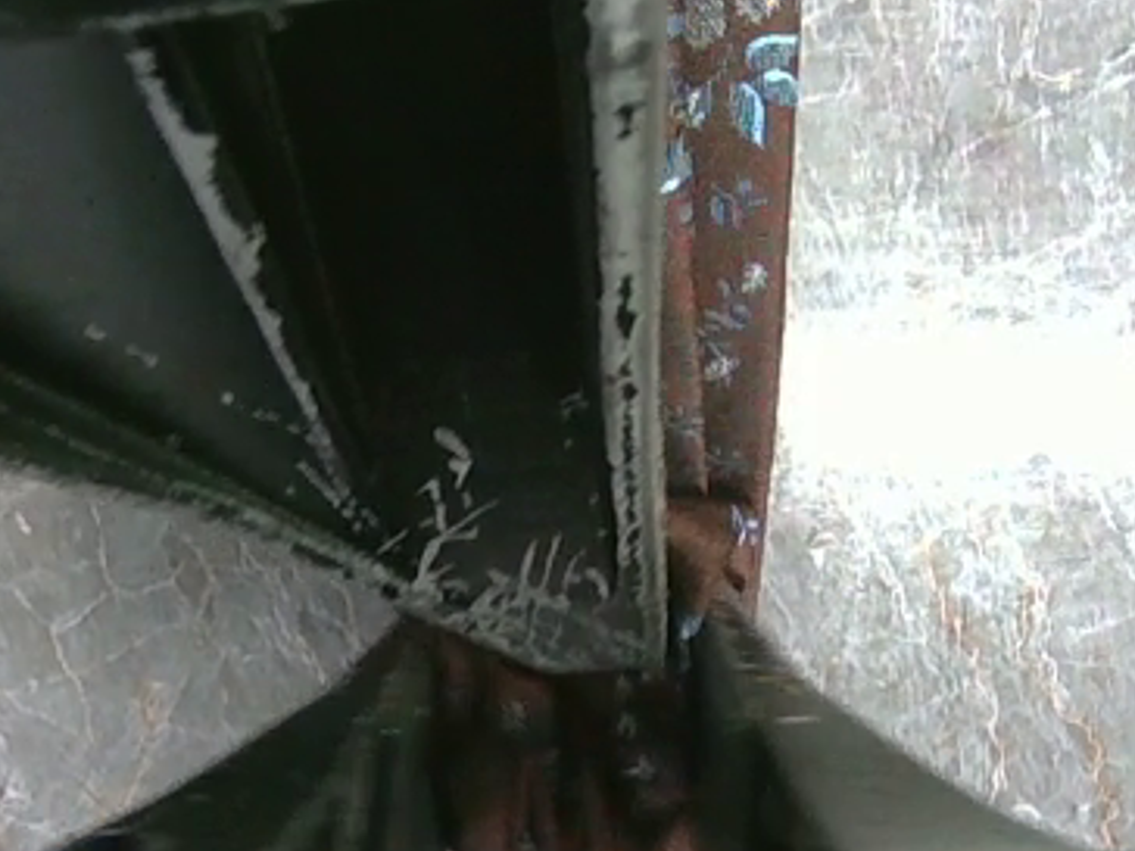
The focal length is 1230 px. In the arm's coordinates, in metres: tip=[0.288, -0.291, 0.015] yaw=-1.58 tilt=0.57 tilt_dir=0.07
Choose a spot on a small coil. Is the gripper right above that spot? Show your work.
Small coil: pixel (569, 799)
Going straight down, the gripper lands at: (571, 613)
Offset right in the picture ≈ 0.001 m
Offset up in the picture ≈ -0.013 m
Picture right, in the arm's axes = (cos(yaw), sin(yaw)) = (cos(-1.58), sin(-1.58)) = (-0.009, -1.000)
Picture up, in the arm's axes = (-sin(yaw), cos(yaw)) = (1.000, -0.009)
Move = offset right * picture right + offset up * picture up = 0.001 * (-0.009, -1.000) + (-0.013) * (1.000, -0.009) = (-0.013, -0.001) m
New position = tip + move = (0.288, -0.291) + (-0.013, -0.001) = (0.275, -0.292) m
Distance to move = sqrt((-0.013)^2 + (-0.001)^2) = 0.013 m
Lined up (within 0.02 m)? 0.013 < 0.02, so yes
